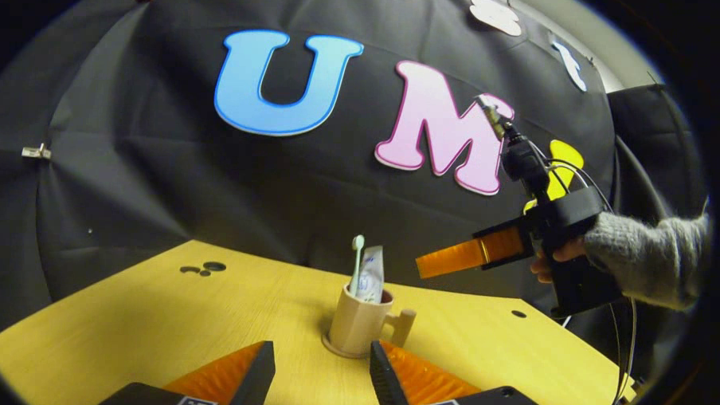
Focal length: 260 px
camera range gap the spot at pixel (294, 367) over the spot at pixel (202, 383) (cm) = 17.4
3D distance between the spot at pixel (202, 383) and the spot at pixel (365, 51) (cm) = 66.9
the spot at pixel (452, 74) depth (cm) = 54.7
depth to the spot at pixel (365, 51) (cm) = 50.7
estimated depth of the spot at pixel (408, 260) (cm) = 62.9
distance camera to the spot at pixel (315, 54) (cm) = 48.7
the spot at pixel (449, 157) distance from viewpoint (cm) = 57.1
